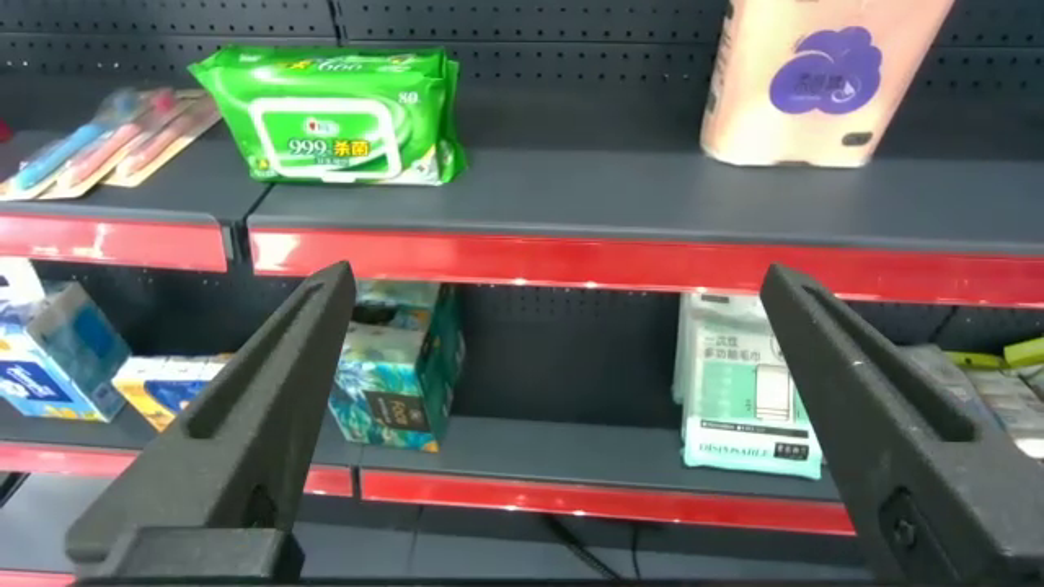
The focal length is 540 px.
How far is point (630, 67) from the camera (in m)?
0.641
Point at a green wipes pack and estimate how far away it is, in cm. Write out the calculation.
Position in the image: (335, 111)
Endpoints: (221, 113), (453, 117)
Apparent size = sqrt((453 - 221)**2 + (117 - 113)**2) = 232 px
Physical size ~ 20.0 cm
Distance = focal length * physical size / apparent size = 540 * 20.0 / 232 = 46.6 cm
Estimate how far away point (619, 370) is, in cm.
85.5
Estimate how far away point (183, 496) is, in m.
0.068
